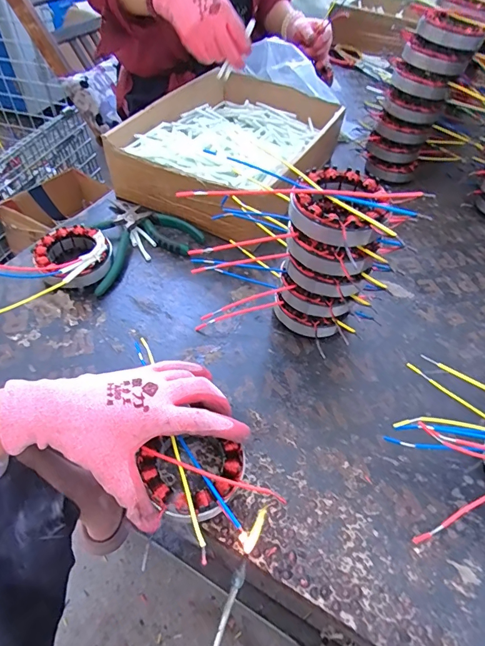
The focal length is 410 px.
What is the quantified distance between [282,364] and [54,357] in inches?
9.43

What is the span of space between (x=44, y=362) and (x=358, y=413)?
32.3 centimetres

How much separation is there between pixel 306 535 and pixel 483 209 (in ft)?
1.878

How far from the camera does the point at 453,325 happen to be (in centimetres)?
48.7

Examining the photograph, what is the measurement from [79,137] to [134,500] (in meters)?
1.232

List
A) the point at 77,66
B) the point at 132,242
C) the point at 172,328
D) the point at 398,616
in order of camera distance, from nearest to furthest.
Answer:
1. the point at 398,616
2. the point at 172,328
3. the point at 132,242
4. the point at 77,66

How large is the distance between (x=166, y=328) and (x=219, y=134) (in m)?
0.315

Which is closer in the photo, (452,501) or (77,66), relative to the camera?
(452,501)

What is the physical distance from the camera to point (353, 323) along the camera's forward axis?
467 mm

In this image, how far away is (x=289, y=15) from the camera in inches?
35.79

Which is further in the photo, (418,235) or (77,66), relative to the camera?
(77,66)

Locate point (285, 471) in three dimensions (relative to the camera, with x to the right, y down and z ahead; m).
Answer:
(0.038, 0.132, 0.362)

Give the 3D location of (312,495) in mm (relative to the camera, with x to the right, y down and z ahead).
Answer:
(60, 147, 349)

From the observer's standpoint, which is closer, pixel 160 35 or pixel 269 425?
pixel 269 425

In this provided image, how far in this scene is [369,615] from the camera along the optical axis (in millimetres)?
296

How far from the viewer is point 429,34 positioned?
54.5 centimetres

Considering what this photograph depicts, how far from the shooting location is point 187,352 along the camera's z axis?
1.426 feet

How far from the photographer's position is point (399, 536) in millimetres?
331

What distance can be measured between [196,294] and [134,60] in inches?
27.03

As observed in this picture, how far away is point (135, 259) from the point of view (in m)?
0.525

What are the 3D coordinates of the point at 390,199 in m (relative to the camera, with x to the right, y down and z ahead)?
(0.128, -0.107, 0.353)

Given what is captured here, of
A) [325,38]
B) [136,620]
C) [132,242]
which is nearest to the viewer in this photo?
[132,242]

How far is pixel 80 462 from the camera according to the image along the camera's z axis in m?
0.294
